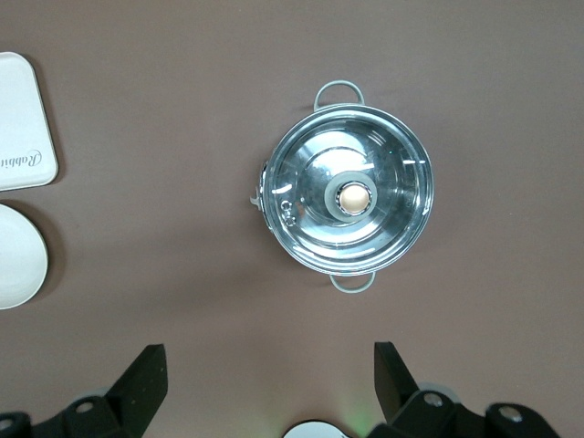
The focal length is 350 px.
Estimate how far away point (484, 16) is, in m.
0.57
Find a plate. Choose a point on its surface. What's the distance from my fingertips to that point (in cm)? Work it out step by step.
Where the fingertips would meet: pixel (271, 349), depth ≈ 16.4 cm
Plate: pixel (23, 250), depth ≈ 64.7 cm
Ahead = object depth − fingertip depth = 64.7 − 16.4 = 48.3 cm
Right of the fingertips ≈ -49.1 cm
Down from the fingertips ≈ -0.4 cm
Total distance = √(ahead² + right² + down²) = √(48.3² + (-49.1)² + (-0.4)²) = 68.9 cm
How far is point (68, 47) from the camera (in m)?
0.59
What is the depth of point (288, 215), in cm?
50.1
